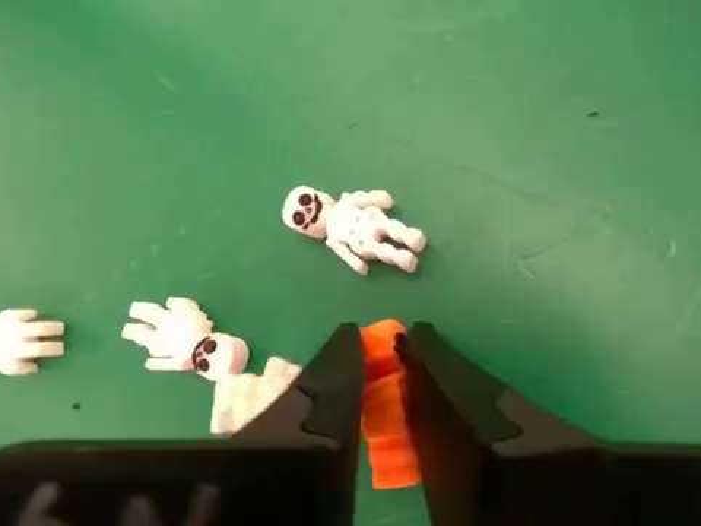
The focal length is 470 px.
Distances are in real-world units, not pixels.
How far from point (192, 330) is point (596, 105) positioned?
112 mm

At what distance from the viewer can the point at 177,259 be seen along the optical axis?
0.434 feet

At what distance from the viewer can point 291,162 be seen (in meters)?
0.126

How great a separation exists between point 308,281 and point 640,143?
8.3cm

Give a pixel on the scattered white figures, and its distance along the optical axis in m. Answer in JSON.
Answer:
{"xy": [355, 228], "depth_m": 0.110}

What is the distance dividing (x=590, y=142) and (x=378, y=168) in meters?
0.049

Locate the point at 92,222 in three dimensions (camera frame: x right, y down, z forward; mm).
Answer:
(-78, -12, 141)

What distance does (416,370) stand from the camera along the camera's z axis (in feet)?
0.297

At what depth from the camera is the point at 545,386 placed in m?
0.105

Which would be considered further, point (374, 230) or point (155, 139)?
point (155, 139)

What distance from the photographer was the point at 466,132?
0.116 m

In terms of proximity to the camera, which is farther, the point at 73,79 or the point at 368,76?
the point at 73,79

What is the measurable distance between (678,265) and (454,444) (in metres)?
0.067

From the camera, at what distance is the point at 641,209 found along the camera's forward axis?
10.5 centimetres

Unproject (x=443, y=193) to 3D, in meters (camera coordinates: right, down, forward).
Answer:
(0.022, -0.017, 0.115)

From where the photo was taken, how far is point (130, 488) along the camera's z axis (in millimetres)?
35

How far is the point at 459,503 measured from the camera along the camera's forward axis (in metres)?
0.072

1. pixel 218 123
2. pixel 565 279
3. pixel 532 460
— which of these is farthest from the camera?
pixel 218 123
